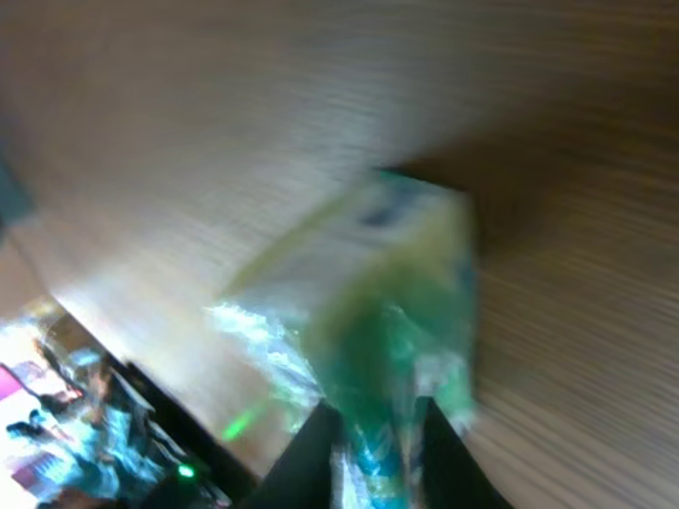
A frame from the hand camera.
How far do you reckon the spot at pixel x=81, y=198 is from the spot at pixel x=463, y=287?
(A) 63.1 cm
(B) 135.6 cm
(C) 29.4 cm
(C) 29.4 cm
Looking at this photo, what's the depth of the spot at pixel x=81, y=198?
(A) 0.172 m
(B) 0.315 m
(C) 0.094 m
(B) 0.315 m
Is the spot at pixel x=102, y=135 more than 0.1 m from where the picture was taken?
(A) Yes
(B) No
(A) Yes
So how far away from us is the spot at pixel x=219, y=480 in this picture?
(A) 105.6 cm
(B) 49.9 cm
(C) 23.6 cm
(B) 49.9 cm
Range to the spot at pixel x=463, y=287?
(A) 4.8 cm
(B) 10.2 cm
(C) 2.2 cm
(B) 10.2 cm
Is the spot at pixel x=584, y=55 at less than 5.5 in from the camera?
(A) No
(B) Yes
(B) Yes
